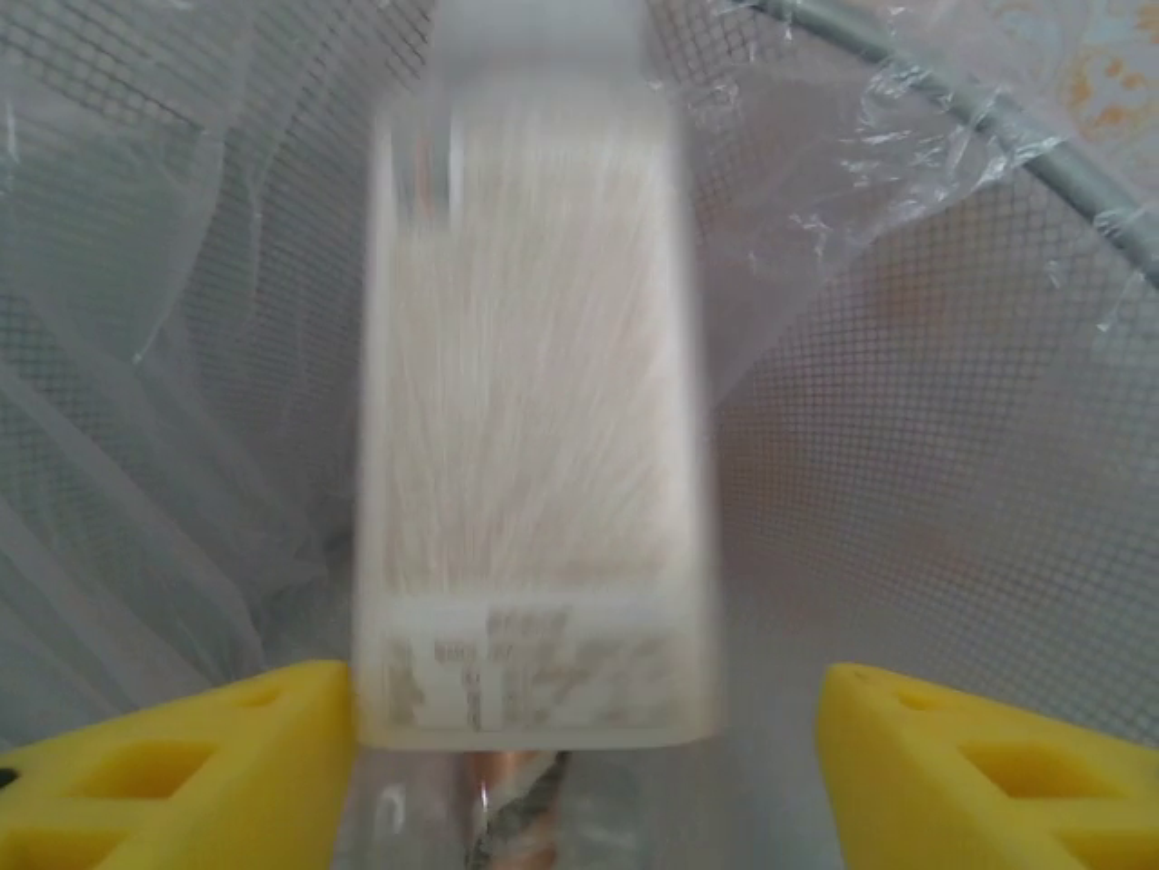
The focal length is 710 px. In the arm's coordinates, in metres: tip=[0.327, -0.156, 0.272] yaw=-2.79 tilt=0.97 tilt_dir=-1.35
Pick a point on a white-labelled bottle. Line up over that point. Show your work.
White-labelled bottle: pixel (535, 490)
Spot straight below the gripper: (589, 695)
Offset right in the image: about -0.010 m
Offset up in the image: about 0.022 m
Image right, in the arm's axes = (cos(yaw), sin(yaw)) = (cos(-2.79), sin(-2.79)) = (-0.939, -0.344)
Image up, in the arm's axes = (-sin(yaw), cos(yaw)) = (0.344, -0.939)
Move = offset right * image right + offset up * image up = -0.010 * (-0.939, -0.344) + 0.022 * (0.344, -0.939) = (0.017, -0.017) m
Target = tip + move = (0.327, -0.156) + (0.017, -0.017) = (0.344, -0.173) m
Length of the move = sqrt(0.017^2 + (-0.017)^2) = 0.024 m
Lined up before moving (within 0.02 m)? 0.024 >= 0.02, so no
